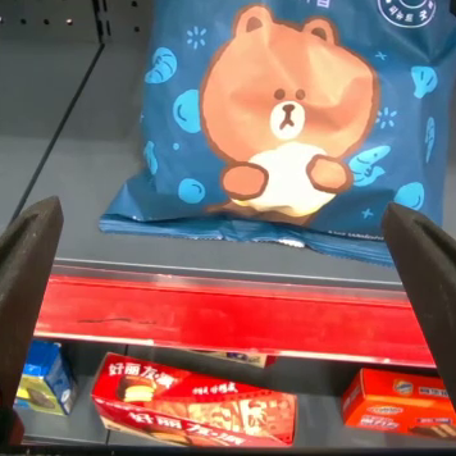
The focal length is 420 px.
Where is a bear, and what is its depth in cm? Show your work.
Position in the image: (300, 110)
Endpoints: (263, 219), (306, 21)
Size in pixels = sqrt((306 - 263)^2 + (219 - 21)^2) = 203 px
Actual size: about 8.6 cm
Distance from the camera = focal length * actual size / size in pixels = 420 * 8.6 / 203 = 17.8 cm
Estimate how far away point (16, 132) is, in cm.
30.5
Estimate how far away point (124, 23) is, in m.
0.374
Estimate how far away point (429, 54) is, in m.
0.180
